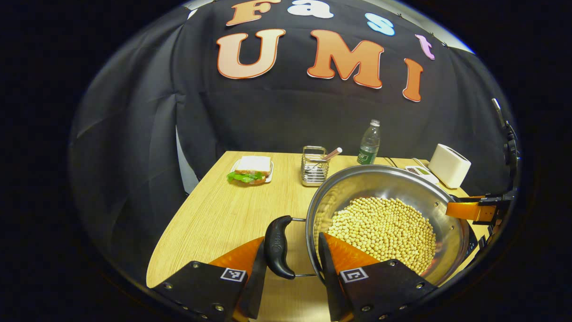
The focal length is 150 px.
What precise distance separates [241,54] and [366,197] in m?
0.764

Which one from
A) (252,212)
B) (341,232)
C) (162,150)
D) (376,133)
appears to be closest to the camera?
(341,232)

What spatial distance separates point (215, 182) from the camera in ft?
1.439

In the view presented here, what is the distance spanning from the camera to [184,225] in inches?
10.51

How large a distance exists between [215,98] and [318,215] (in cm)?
72.1

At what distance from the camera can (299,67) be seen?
21.62 inches

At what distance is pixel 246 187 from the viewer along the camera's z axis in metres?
0.432

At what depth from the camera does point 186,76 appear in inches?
20.43

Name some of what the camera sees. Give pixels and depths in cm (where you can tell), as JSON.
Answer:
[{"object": "pot", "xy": [367, 178], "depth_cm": 22.7}, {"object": "wire rack", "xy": [314, 166]}, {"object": "sandwich", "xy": [249, 170], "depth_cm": 43.3}]

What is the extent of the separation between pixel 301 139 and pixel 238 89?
1.332 feet

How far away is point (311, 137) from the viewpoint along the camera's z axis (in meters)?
0.710

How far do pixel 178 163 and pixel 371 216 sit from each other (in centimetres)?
80.3

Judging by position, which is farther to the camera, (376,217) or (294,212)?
(294,212)

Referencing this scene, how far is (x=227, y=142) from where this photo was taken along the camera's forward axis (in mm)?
744

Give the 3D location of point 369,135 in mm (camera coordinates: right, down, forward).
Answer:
(265, -93, 423)

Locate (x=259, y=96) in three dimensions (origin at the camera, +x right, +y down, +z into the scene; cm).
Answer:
(-12.4, -33.4, 62.2)

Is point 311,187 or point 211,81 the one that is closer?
point 311,187

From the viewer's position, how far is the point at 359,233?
0.584ft
